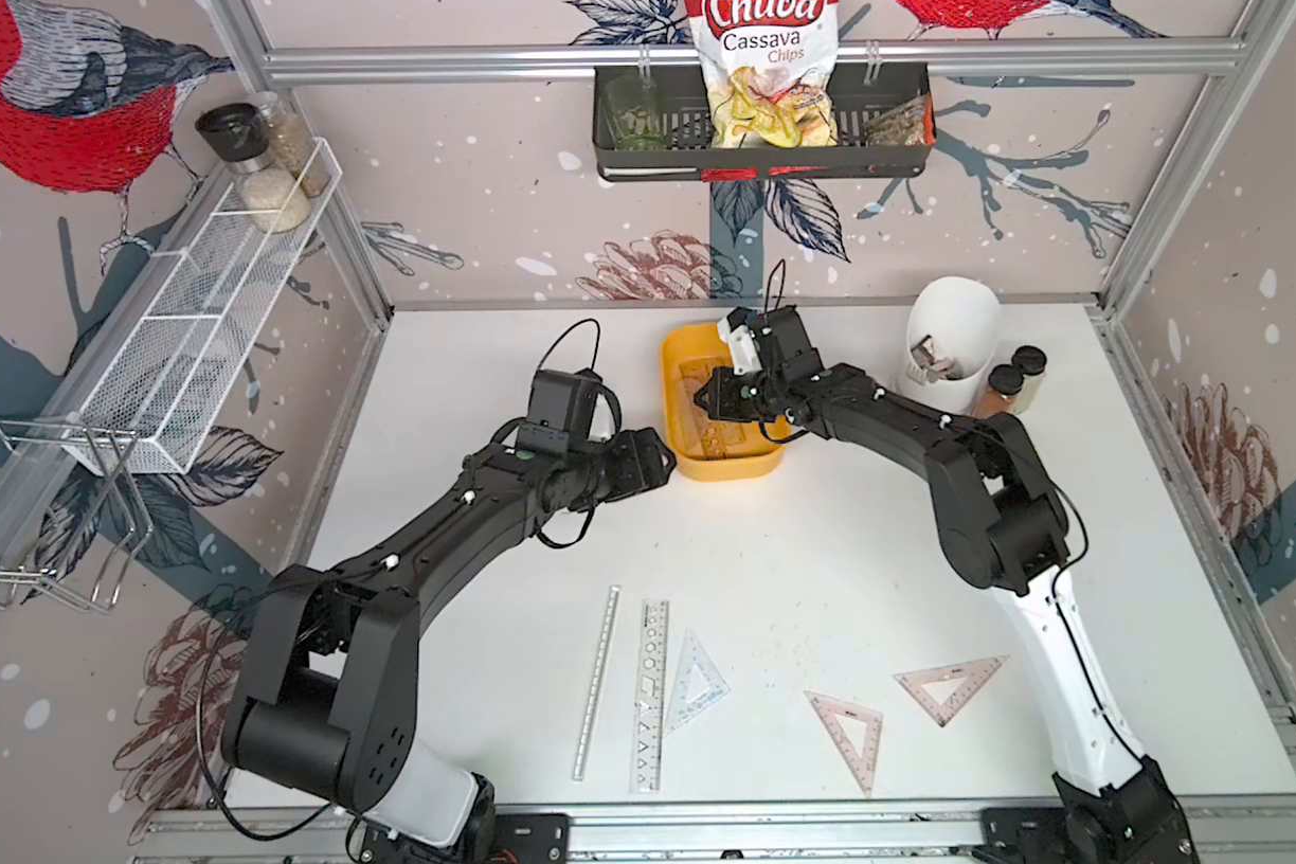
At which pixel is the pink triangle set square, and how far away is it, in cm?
(863, 759), 80.2 cm
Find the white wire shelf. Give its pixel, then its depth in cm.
(207, 315), 79.0 cm
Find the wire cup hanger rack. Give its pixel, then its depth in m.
(53, 510), 0.674 m
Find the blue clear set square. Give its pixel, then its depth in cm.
(691, 655), 87.6 cm
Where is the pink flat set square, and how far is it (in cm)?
(972, 673), 85.8 cm
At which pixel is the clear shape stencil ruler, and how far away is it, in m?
(652, 680), 0.856 m
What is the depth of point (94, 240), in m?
0.730
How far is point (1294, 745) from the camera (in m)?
0.828
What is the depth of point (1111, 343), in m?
1.208
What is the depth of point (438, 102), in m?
1.024
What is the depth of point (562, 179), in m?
1.113
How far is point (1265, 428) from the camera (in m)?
0.947
